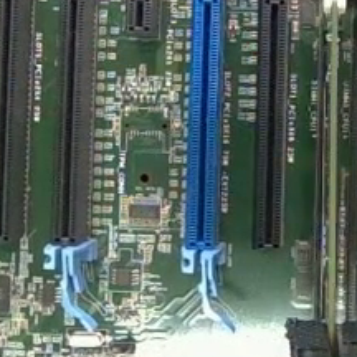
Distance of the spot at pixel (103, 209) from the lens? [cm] From the lens, the spot at pixel (103, 209) is about 21.8 cm away.
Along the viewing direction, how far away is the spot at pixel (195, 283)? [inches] The camera is separated from the spot at pixel (195, 283) by 8.5 in.
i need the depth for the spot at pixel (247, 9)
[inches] The estimated depth of the spot at pixel (247, 9) from the camera is 8.1 in.
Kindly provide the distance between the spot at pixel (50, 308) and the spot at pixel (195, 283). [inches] distance from the spot at pixel (50, 308) to the spot at pixel (195, 283) is roughly 1.9 in
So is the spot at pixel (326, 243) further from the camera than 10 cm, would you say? Yep.
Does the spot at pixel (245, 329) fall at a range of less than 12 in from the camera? Yep.
